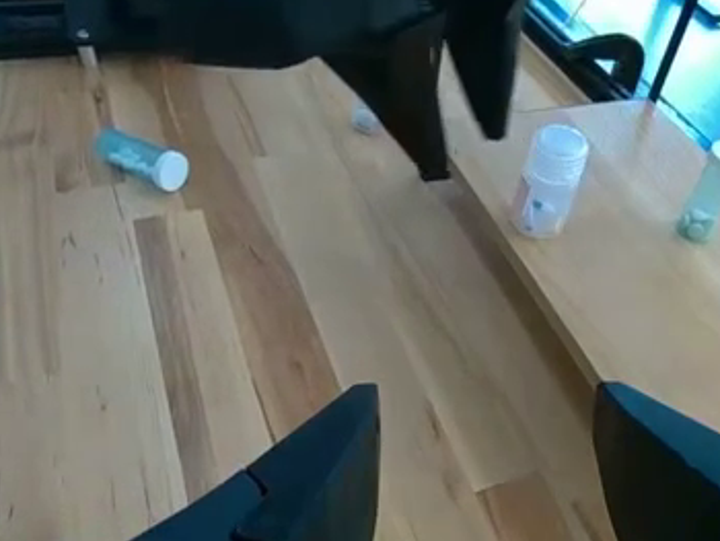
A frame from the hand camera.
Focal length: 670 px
Would a gripper nudging the whitish bottle seen at (548, 184) straight to the image's vertical midline push it right or left?
[A] right [B] left
B
Which side of the whitish bottle seen at (548, 184), right or left in the camera view, faces away from the teal-green bottle seen at (712, 192)?
[A] left [B] right
A
